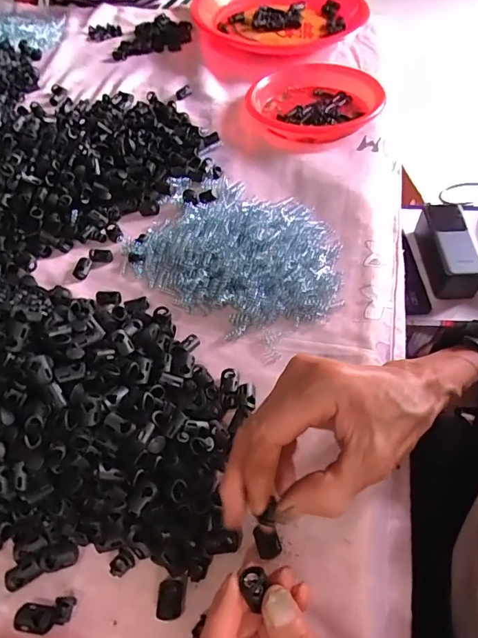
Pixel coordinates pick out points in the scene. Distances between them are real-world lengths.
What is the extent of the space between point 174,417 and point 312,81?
0.49 meters

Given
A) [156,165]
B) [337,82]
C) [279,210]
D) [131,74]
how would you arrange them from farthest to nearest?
[131,74] > [337,82] > [156,165] > [279,210]

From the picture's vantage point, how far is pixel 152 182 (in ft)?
1.51

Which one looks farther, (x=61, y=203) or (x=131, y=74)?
(x=131, y=74)

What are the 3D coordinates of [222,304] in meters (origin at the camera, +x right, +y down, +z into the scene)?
(-0.014, -0.012, 0.369)

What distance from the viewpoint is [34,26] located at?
73.4 cm

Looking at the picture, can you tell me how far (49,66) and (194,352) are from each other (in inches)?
21.86

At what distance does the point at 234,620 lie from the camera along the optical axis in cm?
19.6

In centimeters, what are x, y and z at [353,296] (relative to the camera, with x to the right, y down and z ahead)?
(10.0, -1.9, 37.3)

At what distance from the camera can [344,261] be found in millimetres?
394

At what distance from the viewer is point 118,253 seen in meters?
0.42

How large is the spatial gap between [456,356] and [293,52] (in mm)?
526

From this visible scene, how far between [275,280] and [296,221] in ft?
0.24

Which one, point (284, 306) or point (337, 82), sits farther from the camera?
point (337, 82)

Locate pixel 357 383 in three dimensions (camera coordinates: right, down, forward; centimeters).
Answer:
(6.1, 3.3, 22.1)

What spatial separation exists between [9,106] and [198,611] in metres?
0.62

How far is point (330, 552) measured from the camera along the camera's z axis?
0.26 m

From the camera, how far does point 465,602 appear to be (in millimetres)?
314

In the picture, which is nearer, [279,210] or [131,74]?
[279,210]

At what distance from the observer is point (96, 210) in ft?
1.46

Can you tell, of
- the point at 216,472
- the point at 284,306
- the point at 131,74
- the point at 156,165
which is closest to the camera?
the point at 216,472

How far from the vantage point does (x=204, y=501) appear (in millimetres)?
275

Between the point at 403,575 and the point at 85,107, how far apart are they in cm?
61.8
